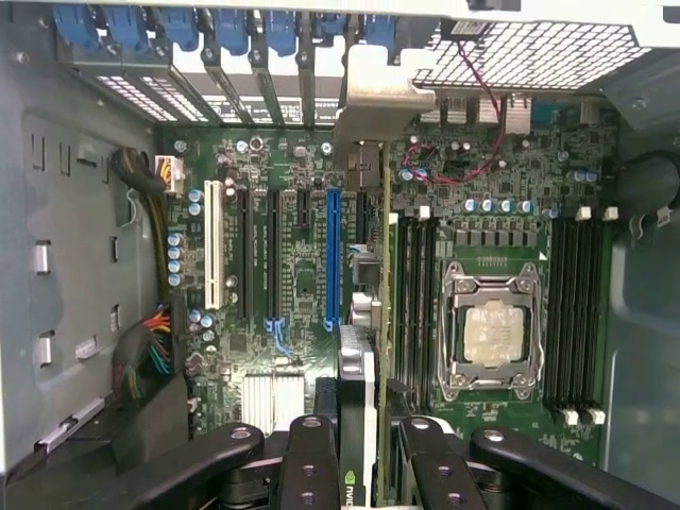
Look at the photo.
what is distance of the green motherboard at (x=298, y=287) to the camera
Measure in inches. 11.7 inches
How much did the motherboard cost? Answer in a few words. Can't tell from the photo.
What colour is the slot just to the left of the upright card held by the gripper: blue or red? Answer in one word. Blue
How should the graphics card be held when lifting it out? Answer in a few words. By its edges, gently and straight.
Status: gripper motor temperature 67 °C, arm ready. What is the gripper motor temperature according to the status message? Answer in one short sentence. The gripper motor temperature is 67 °C.
